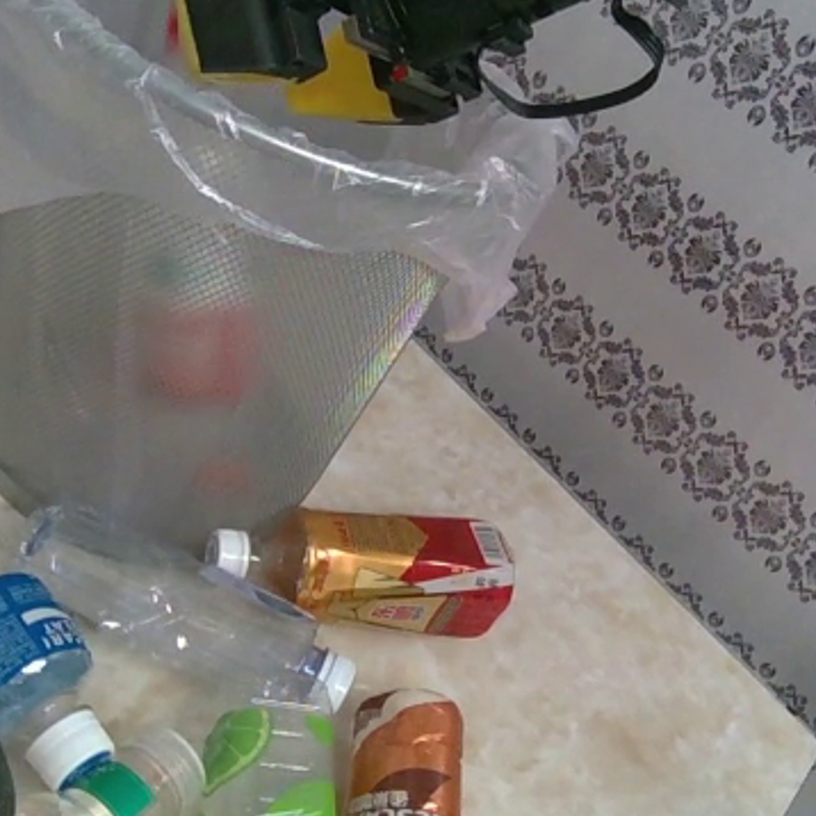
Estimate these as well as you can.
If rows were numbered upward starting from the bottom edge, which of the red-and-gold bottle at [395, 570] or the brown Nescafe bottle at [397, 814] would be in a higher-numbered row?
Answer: the red-and-gold bottle
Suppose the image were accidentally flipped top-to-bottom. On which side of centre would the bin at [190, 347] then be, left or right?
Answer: left
